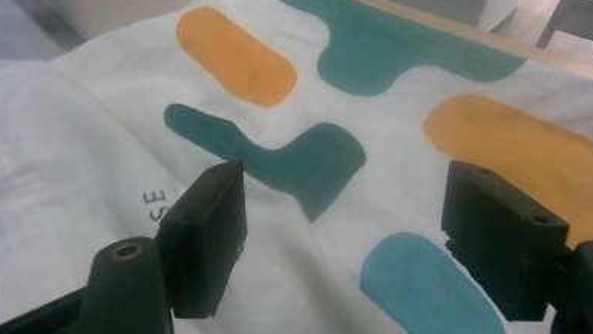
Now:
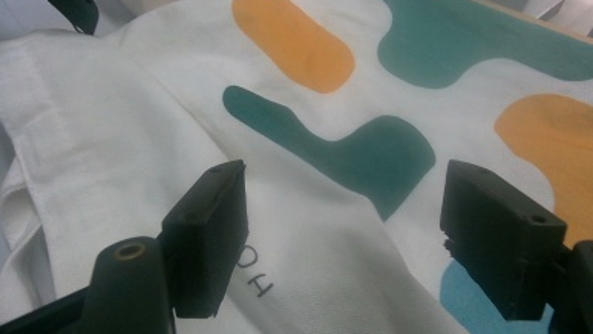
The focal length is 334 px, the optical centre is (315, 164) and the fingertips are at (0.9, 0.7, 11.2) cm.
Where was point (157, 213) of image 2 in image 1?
[100, 227]
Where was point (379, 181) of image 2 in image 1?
[313, 183]
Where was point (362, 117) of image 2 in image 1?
[301, 126]
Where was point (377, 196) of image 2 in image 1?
[311, 197]
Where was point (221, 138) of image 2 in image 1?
[162, 153]
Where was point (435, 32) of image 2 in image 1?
[369, 46]
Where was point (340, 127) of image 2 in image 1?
[281, 137]
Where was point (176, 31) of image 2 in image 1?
[122, 55]
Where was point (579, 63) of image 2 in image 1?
[490, 66]
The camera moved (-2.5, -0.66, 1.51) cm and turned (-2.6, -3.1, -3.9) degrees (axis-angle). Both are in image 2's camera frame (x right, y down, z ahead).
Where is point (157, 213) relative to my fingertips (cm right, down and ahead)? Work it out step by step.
Same point in image 1: (100, 227)
Lens distortion: small
With the camera's turn undone = (100, 227) rotated by (2.6, 3.1, 3.9) degrees = (123, 196)
Shift in x = 123 - 157 = -34 px
Pixels from centre = 123 - 315 = -192 px
Depth = (focal length * move right - pixels from centre * move ahead) / shift = (334 * (-2.5) - (-192) * 1.51) / (-34) = (-835 - (-289.92)) / (-34) = -545.08 / (-34) = 16.0 cm
Right of the camera = (x - centre x) * depth / focal length = (157 - 315) * 16.0 / 334 = -7.6 cm
Down from the camera = (y - centre y) * depth / focal length = (213 - 164) * 16.0 / 334 = 2.3 cm
From the fingertips = (right, down, depth) - fingertips = (-7.6, 2.3, 16.0) - (0.9, 0.7, 11.2) = (-8.5, 1.6, 4.8) cm
Would closing now pinch that exact spot? no
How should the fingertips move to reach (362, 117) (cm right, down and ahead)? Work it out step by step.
Same point in image 1: (301, 126)
Lens distortion: small
With the camera's turn undone = (301, 126) rotated by (2.6, 3.1, 3.9) degrees = (322, 110)
Shift in x = 322 - 362 = -40 px
Pixels from centre = 322 - 315 = 7 px
Depth = (focal length * move right - pixels from centre * move ahead) / shift = (334 * (-2.5) - 7 * 1.51) / (-40) = (-835 - 10.57) / (-40) = -845.57 / (-40) = 21.1 cm
Right of the camera = (x - centre x) * depth / focal length = (362 - 315) * 21.1 / 334 = 3.0 cm
Down from the camera = (y - centre y) * depth / focal length = (117 - 164) * 21.1 / 334 = -3.0 cm
From the fingertips = (right, down, depth) - fingertips = (3.0, -3.0, 21.1) - (0.9, 0.7, 11.2) = (2.1, -3.7, 9.9) cm
Would closing now pinch that exact spot? no
